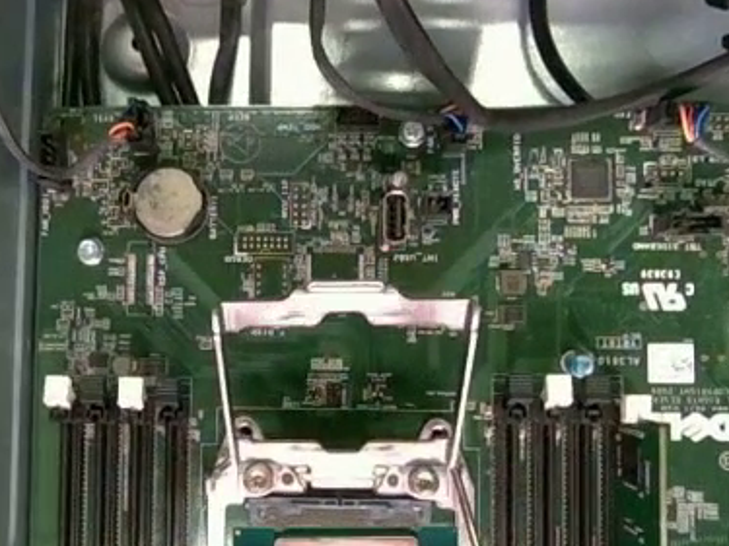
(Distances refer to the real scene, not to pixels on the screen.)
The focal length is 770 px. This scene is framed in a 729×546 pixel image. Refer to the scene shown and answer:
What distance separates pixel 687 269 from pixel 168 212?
0.494 feet

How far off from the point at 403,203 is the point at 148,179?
0.07m

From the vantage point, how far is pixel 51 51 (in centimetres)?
23.0

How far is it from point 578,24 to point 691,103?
0.05 metres

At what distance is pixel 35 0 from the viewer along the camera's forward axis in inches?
8.64

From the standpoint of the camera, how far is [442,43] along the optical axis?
9.72 inches

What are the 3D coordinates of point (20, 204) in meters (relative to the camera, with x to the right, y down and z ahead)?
(-0.100, -0.020, 0.214)

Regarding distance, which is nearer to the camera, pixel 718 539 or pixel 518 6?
pixel 718 539

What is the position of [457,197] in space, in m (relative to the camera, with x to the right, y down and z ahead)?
(0.027, -0.022, 0.229)

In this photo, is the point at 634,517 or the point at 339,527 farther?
the point at 634,517

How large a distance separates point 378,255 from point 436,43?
0.238 feet

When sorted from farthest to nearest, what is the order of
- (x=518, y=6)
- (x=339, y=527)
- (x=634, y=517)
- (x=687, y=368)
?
(x=518, y=6), (x=687, y=368), (x=634, y=517), (x=339, y=527)

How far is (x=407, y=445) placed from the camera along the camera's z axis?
0.702 ft

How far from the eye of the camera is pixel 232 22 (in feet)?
0.80

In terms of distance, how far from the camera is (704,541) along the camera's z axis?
0.737 feet

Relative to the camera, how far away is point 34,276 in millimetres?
222

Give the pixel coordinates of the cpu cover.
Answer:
[345,302]

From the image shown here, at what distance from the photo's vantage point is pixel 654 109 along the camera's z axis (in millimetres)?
232
